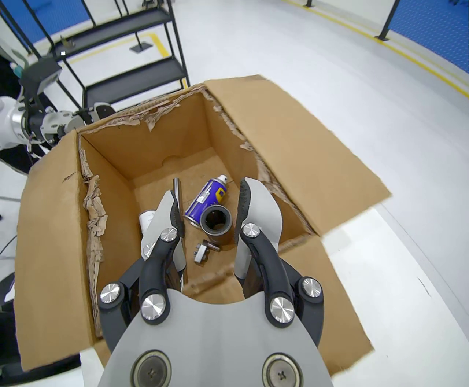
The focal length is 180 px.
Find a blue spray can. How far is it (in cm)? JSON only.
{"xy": [208, 196], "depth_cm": 33.1}
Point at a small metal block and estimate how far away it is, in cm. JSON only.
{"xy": [202, 252], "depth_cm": 30.2}
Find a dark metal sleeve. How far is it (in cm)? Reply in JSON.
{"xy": [218, 221], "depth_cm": 30.8}
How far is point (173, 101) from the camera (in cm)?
30.9
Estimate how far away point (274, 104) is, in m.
0.27
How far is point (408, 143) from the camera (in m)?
1.16
